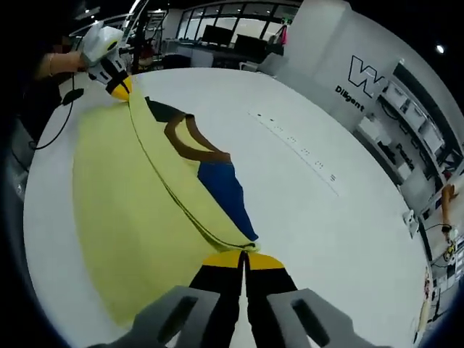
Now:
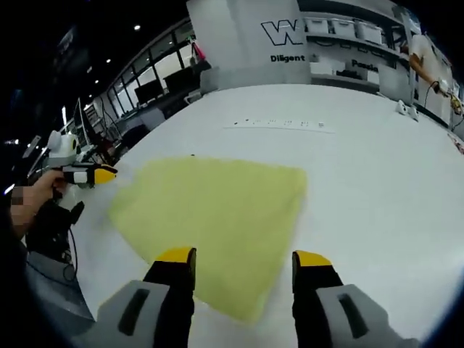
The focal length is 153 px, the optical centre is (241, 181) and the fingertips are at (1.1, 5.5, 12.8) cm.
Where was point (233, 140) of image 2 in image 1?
[244, 129]
